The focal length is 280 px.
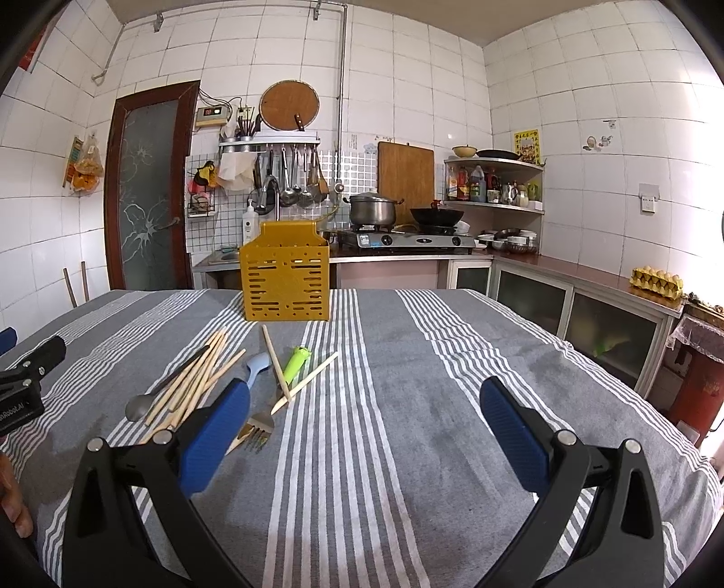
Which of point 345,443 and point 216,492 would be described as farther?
point 345,443

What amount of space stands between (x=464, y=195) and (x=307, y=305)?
5.807 feet

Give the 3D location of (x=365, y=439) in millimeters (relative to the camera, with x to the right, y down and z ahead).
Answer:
(2, 119, 211)

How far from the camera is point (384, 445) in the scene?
0.673 ft

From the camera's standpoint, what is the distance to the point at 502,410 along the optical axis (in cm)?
8.5

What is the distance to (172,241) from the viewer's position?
139.0 cm

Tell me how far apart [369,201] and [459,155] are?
0.943 metres

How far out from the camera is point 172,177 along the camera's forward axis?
1276mm

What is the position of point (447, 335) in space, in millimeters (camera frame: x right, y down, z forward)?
(128, 58, 407)

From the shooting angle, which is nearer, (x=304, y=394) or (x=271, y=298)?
(x=304, y=394)

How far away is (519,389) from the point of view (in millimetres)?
264

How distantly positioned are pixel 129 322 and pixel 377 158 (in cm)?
169.3

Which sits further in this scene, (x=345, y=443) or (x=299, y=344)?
(x=299, y=344)

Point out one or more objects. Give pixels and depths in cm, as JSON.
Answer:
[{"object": "fork", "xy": [258, 425], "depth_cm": 21.9}, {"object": "striped tablecloth", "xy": [407, 362], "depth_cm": 33.3}, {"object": "yellow holder", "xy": [285, 285], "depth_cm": 45.7}]

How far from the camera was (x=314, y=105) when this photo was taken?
142.5cm

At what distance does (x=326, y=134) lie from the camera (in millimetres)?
1521

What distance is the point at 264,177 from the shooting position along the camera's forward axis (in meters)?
1.444

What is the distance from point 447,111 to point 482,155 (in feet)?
1.583
